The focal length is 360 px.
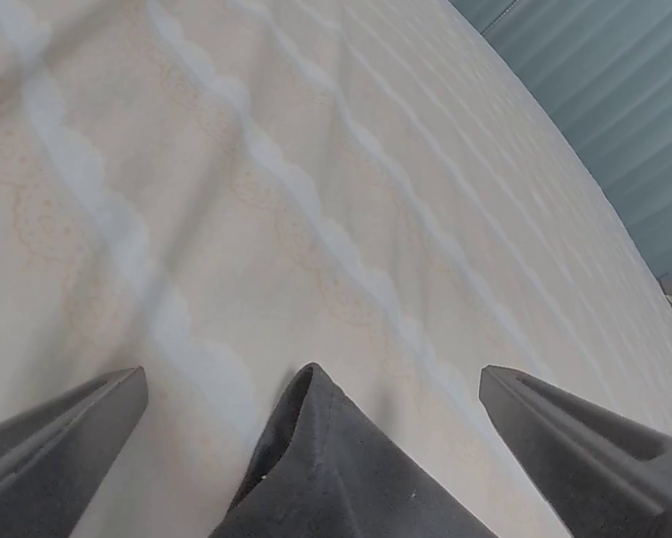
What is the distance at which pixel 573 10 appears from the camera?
3.159ft

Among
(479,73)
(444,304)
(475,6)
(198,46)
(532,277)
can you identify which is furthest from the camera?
(475,6)

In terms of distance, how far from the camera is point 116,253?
95mm

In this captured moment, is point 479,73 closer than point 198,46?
No

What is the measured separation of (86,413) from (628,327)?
24.49 inches

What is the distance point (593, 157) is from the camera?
1.228 meters

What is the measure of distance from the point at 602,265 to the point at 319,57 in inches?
20.64

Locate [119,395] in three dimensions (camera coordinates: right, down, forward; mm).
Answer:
(-50, 31, 77)

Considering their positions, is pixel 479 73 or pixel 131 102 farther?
pixel 479 73

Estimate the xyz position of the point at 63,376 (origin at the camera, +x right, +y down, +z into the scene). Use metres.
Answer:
(-0.065, 0.029, 0.076)

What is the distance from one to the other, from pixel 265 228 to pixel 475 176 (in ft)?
0.732

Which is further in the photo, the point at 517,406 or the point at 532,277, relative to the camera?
the point at 532,277

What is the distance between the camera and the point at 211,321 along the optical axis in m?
0.108

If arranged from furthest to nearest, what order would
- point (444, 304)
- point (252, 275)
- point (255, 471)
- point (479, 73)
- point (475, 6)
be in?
point (475, 6) → point (479, 73) → point (444, 304) → point (252, 275) → point (255, 471)

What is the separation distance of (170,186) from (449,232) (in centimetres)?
16.7

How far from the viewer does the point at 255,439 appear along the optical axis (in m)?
0.104

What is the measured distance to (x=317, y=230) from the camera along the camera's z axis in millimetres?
149

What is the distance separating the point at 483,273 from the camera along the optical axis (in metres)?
0.228

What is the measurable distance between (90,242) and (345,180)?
118 mm

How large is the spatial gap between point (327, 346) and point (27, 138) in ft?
0.400

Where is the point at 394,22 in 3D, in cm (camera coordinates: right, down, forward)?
(7.4, -28.9, 36.9)

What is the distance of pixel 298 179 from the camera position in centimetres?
15.4

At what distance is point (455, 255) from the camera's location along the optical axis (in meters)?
0.215
